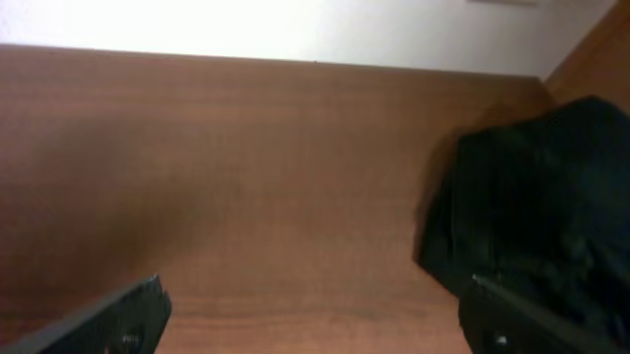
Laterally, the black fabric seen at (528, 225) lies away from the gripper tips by 0.211 m to the right.
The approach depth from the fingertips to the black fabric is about 0.193 m.
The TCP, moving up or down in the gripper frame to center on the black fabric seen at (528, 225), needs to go 0.103 m down.
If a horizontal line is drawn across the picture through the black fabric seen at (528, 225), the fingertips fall below it.
